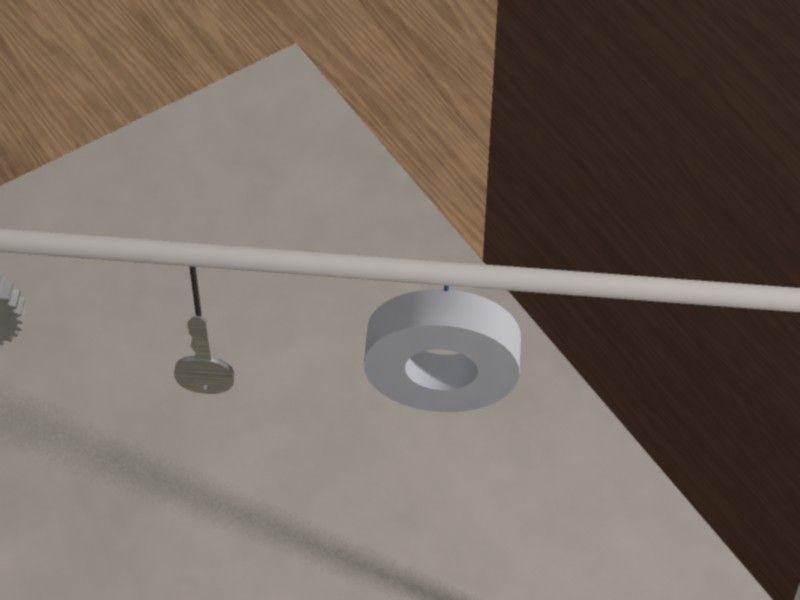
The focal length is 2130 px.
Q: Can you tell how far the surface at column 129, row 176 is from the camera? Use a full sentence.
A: In this image, the depth of the surface at column 129, row 176 is roughly 4.9 ft.
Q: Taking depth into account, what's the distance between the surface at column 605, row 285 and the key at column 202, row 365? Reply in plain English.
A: Straight-line distance, the surface at column 605, row 285 to the key at column 202, row 365: 0.6 ft.
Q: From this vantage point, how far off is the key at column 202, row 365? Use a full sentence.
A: The range from the camera to the key at column 202, row 365 is 3.2 ft.
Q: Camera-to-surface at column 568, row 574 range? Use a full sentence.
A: The surface at column 568, row 574 is at a depth of 4.3 ft.
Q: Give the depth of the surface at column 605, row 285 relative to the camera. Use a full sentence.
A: The estimated depth of the surface at column 605, row 285 from the camera is 2.9 ft.
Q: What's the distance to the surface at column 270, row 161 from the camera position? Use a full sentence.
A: The estimated depth of the surface at column 270, row 161 from the camera is 4.9 ft.
